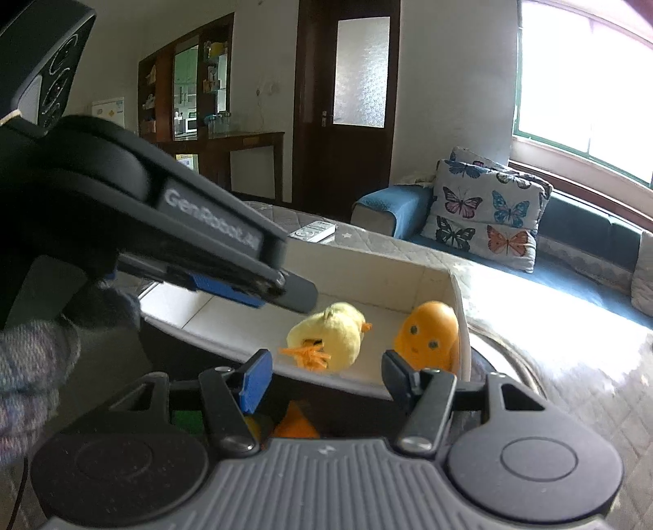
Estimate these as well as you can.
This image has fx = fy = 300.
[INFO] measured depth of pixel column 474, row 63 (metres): 1.35
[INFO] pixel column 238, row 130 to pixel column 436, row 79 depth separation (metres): 0.96
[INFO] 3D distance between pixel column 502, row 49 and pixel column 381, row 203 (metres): 1.38
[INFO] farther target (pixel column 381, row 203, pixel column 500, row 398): pixel column 381, row 203
